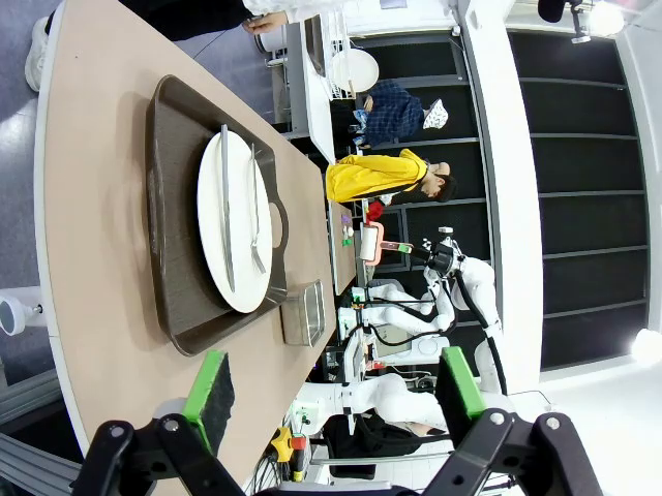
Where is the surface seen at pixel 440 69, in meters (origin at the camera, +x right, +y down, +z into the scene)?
(1.525, -2.540, 4.608)

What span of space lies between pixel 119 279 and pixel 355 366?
8.148ft

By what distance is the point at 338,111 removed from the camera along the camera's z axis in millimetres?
2254

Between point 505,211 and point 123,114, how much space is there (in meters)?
4.639

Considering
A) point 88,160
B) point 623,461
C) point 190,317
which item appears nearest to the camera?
point 88,160

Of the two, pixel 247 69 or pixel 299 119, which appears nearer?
pixel 299 119

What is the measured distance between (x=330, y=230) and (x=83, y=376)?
6.459 ft

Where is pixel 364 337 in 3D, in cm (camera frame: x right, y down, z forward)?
(27.5, 65.6, 289.1)

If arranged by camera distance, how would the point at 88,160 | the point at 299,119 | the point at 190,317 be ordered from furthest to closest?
1. the point at 299,119
2. the point at 190,317
3. the point at 88,160

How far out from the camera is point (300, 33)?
50.92 inches

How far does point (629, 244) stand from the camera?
3.879 metres

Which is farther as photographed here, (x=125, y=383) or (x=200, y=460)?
(x=125, y=383)

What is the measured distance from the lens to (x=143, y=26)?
0.312 metres

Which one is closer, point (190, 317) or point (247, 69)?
point (190, 317)

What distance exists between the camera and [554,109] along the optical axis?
402.9cm

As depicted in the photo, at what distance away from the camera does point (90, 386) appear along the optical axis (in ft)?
0.766

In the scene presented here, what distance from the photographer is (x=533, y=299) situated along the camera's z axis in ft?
13.832

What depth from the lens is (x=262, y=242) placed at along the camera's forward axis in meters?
0.612

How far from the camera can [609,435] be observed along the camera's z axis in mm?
2696

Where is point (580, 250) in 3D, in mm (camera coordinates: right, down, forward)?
(3219, -41, 4073)

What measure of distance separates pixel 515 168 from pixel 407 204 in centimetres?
149.9

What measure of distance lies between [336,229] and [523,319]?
3186mm

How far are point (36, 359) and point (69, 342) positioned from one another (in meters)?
0.972
